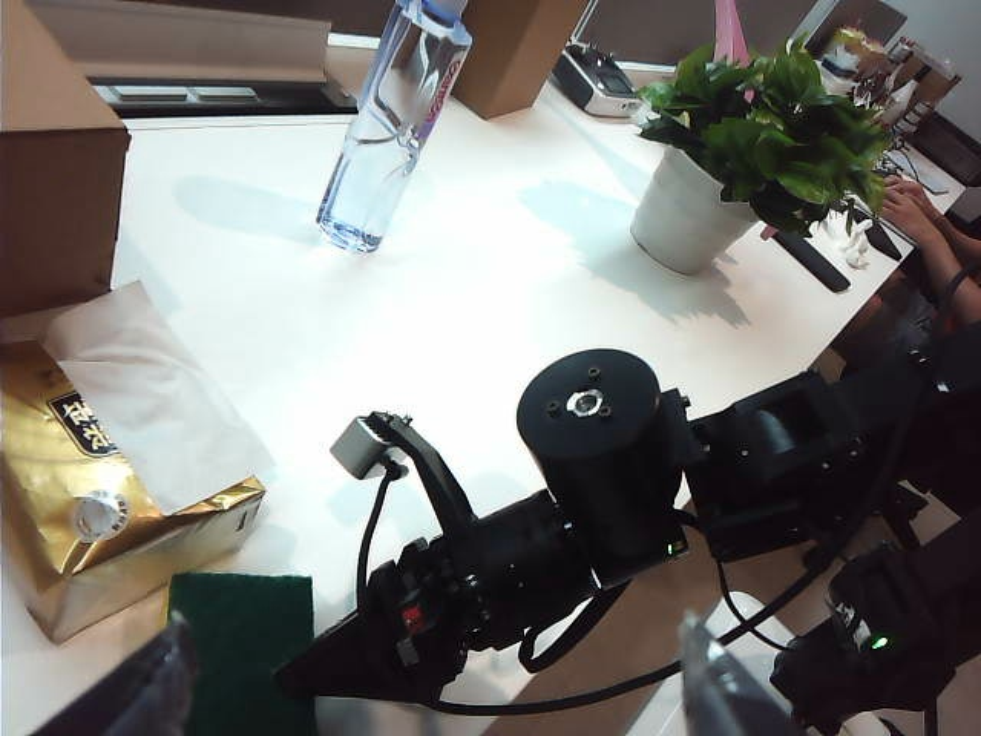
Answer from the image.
Copying the photo's arrangement of the sponge and the tissue pack onto a shelf, which side would the tissue pack occupy, left or right?
=> left
To place a cup beside the sponge on the side away from the tissue pack, should it go left or right of the sponge in the image?
=> right
